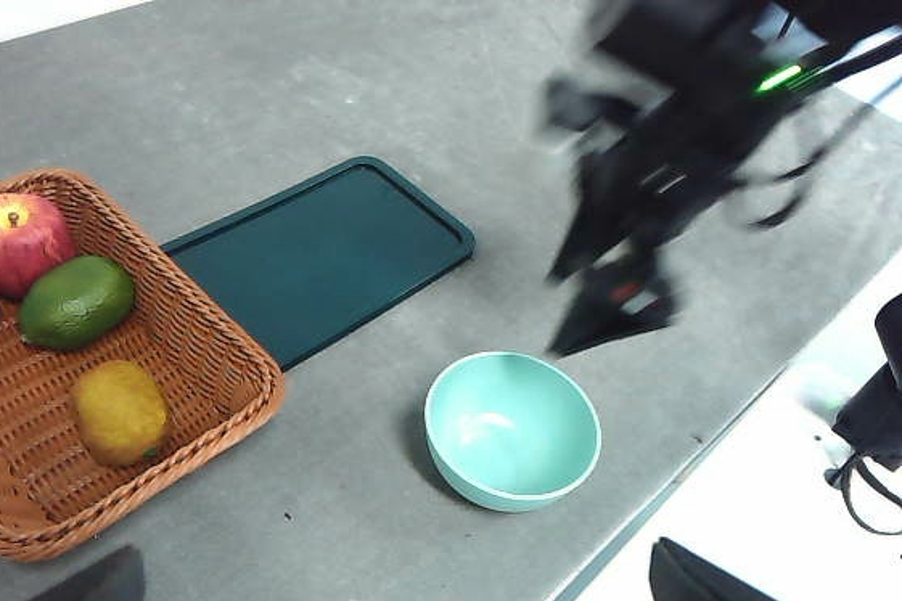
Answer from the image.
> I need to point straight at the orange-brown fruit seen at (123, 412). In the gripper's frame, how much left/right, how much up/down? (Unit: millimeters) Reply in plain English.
Move 174 millimeters left and 104 millimeters down.
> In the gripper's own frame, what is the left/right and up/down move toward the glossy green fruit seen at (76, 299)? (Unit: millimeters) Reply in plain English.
It's 223 millimeters left and 49 millimeters down in the gripper's frame.
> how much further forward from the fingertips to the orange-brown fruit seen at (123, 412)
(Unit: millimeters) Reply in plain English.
Looks like 317 millimeters.
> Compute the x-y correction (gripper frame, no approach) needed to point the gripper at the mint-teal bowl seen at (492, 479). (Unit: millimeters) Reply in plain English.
To center the mint-teal bowl seen at (492, 479) on the tool axis, the gripper moves 66 millimeters right and 175 millimeters down.
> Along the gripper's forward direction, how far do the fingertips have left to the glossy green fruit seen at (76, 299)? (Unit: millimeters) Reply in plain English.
The glossy green fruit seen at (76, 299): 387 millimeters.
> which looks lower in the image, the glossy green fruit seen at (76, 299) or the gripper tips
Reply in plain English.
The gripper tips are lower in the image.
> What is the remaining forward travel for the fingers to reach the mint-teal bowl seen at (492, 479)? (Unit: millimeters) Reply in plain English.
Roughly 363 millimeters ahead of the tips.
